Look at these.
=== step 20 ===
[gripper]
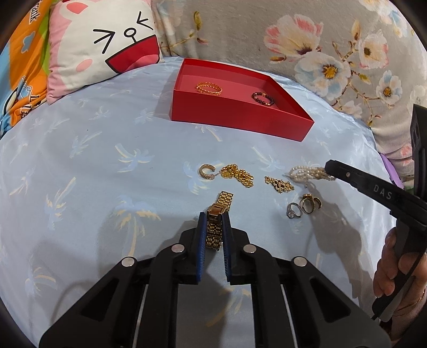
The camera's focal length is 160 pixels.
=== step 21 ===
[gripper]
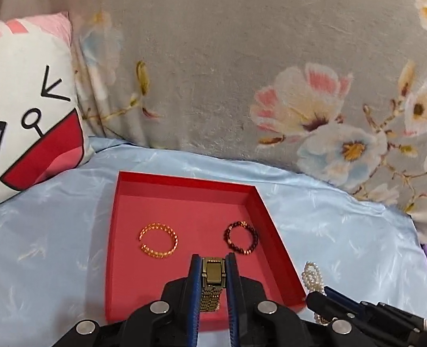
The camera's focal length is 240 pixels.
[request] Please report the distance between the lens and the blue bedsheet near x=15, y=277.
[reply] About 0.21 metres from the camera.
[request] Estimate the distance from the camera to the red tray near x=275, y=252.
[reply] Roughly 0.35 metres from the viewpoint.
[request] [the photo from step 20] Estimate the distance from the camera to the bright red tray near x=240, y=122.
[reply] Roughly 0.24 metres from the viewpoint.
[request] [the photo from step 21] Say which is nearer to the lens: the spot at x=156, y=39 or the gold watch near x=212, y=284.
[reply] The gold watch near x=212, y=284 is closest.
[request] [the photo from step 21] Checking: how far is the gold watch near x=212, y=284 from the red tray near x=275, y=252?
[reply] Looks like 0.26 metres.
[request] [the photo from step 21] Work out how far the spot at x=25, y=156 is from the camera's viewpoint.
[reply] The depth is 0.30 metres.
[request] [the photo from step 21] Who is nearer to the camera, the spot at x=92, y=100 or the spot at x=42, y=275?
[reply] the spot at x=42, y=275
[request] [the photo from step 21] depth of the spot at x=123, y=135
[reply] It's about 0.51 metres away.
